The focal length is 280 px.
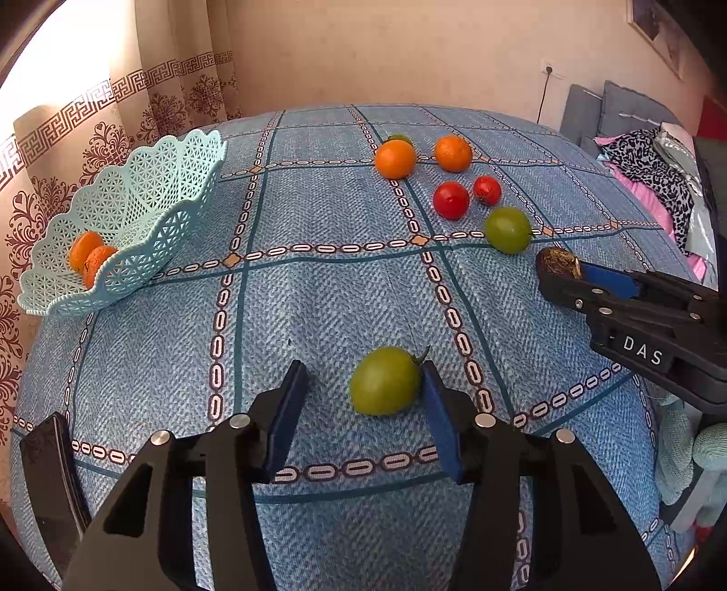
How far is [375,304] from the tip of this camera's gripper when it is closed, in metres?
0.040

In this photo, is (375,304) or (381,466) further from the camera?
(375,304)

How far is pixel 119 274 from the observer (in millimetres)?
106

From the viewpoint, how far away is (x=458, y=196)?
0.615 ft

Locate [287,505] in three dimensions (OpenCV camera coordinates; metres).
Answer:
(-0.029, 0.083, 0.088)

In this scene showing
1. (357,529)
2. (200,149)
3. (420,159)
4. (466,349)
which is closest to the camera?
(357,529)

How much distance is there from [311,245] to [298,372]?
0.092 meters

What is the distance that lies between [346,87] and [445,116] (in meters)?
0.822

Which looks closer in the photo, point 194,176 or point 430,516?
point 430,516

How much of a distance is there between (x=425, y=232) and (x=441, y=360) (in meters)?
0.097

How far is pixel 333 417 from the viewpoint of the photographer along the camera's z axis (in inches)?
4.51

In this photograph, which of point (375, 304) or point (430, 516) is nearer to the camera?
point (430, 516)

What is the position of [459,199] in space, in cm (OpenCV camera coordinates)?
(7.3, -7.3, 18.8)

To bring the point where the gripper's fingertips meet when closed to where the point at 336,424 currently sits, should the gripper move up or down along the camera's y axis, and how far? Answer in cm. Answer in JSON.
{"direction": "down", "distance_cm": 2.0}

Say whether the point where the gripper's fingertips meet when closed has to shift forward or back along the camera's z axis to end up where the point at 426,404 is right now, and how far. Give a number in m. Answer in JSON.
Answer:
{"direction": "back", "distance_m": 0.027}

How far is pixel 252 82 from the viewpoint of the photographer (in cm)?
83.6

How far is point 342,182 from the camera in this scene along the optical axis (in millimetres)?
231

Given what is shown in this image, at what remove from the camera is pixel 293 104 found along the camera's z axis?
0.961m

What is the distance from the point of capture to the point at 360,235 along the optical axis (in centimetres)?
18.8

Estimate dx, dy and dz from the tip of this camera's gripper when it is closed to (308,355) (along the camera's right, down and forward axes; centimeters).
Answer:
(-2.5, -0.7, 0.1)

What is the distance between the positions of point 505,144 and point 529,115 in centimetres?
126.7

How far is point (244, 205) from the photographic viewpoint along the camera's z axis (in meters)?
0.209

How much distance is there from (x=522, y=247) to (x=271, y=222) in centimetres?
17.9

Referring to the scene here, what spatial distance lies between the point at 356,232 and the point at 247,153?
0.189 m

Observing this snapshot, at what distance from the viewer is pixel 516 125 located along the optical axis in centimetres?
38.1

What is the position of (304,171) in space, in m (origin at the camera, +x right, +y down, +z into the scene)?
(-0.052, -0.119, 0.240)

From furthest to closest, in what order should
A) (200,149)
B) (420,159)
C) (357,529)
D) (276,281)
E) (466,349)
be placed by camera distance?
(420,159), (200,149), (276,281), (466,349), (357,529)
